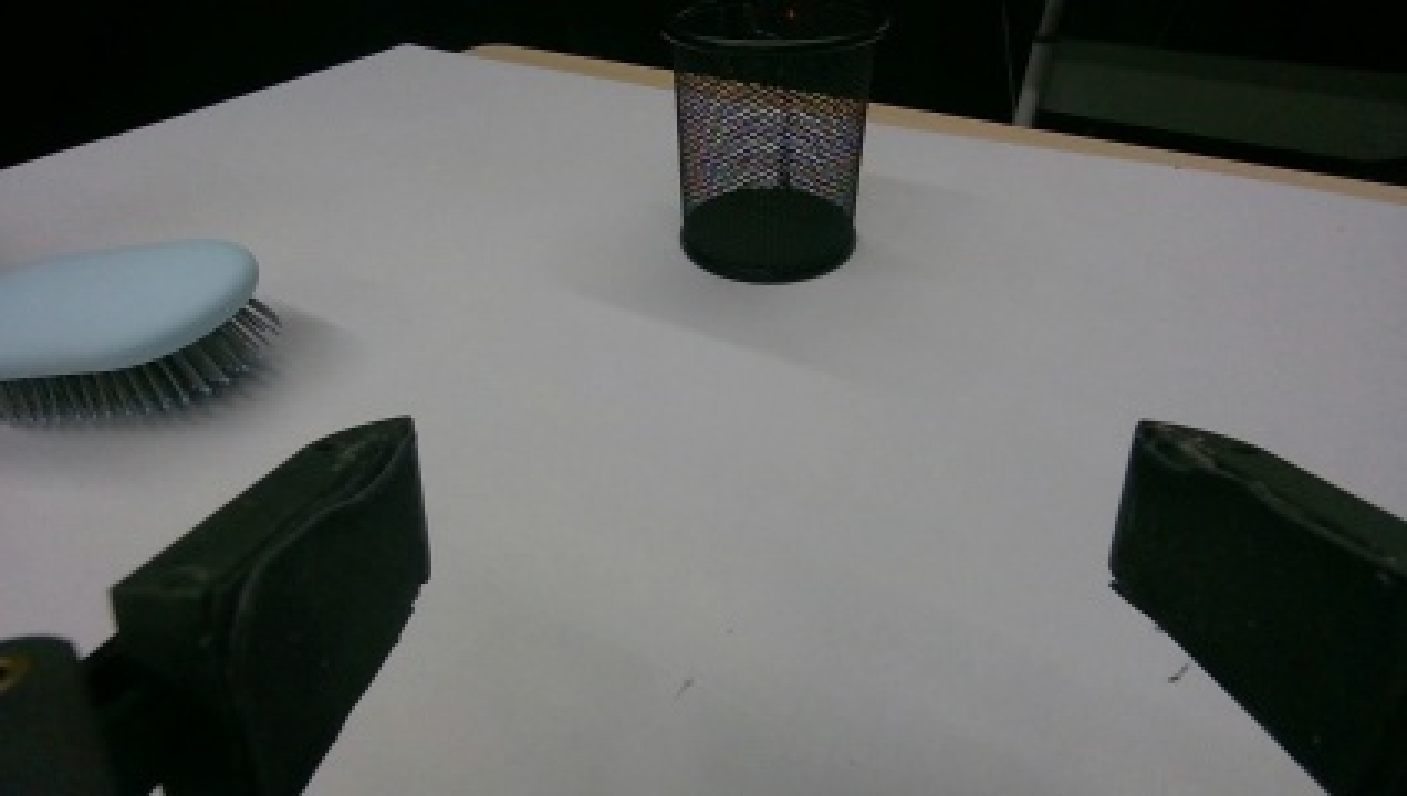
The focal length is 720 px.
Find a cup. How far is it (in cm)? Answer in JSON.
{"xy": [774, 58], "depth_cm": 25.6}
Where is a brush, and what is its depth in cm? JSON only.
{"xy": [137, 323], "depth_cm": 23.5}
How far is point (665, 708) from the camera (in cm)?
17.3
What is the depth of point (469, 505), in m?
0.223
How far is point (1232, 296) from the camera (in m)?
0.298
